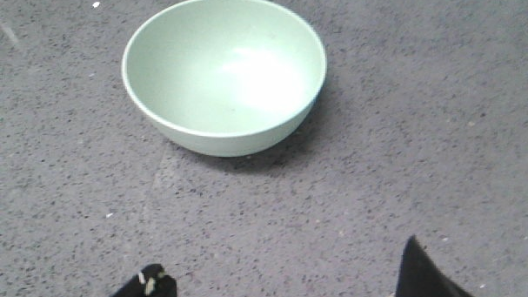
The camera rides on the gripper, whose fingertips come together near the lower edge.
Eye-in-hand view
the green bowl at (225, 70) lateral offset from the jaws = 4.6 centimeters left
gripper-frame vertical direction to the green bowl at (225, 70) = up
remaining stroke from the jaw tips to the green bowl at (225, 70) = 26.0 centimeters
